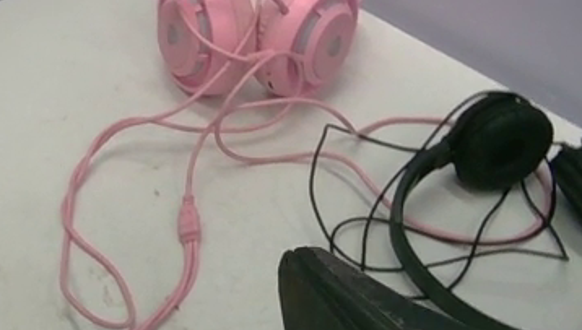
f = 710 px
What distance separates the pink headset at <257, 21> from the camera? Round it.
21 in
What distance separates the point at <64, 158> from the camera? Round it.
21 in
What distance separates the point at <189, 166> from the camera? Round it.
21 in
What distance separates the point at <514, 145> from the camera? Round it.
21 in
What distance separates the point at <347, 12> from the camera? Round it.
23 in
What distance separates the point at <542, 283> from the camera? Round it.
20 in
